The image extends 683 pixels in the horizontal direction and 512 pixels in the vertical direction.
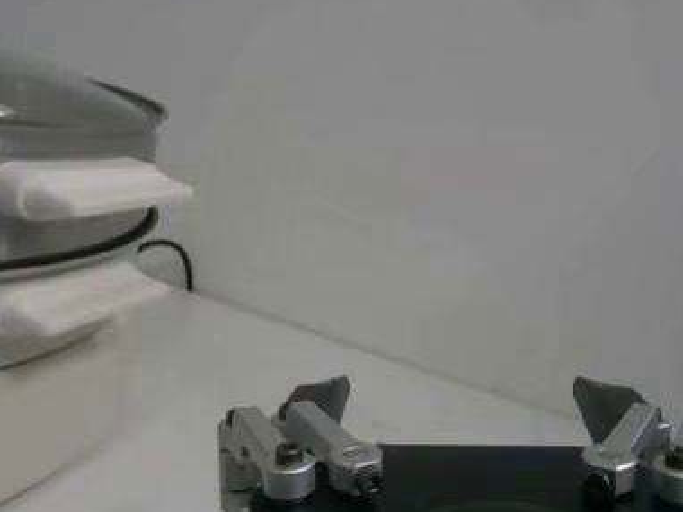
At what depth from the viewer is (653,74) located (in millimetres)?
480

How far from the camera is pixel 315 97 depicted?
61.2cm

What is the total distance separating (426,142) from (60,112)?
1.125 feet

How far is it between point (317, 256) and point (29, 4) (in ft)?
1.425

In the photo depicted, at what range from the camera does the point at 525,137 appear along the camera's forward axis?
1.755 ft

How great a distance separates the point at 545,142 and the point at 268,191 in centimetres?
29.3

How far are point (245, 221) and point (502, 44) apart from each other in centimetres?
32.7

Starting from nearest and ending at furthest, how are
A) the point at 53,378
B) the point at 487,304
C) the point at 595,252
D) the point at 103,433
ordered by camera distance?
the point at 53,378
the point at 103,433
the point at 595,252
the point at 487,304

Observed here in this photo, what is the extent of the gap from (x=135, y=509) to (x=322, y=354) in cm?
25.8

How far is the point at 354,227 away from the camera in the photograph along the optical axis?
0.621 meters

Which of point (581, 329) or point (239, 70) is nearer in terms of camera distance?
point (581, 329)

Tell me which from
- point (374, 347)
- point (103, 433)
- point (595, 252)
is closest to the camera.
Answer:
point (103, 433)

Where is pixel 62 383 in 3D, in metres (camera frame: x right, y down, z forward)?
(-0.154, 0.071, 0.360)

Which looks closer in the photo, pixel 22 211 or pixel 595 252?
pixel 22 211

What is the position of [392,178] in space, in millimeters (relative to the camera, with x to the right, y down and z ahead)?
(53, -77, 595)

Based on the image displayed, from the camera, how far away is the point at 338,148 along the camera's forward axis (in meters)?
0.612

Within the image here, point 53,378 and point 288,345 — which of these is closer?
point 53,378

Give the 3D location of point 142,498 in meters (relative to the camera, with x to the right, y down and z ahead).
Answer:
(-0.117, 0.146, 0.380)

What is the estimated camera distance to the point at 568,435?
0.523m

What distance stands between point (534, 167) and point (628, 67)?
11.9 cm

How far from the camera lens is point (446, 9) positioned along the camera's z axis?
0.544 metres

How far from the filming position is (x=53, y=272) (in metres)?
0.321

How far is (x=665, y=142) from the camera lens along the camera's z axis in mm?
486
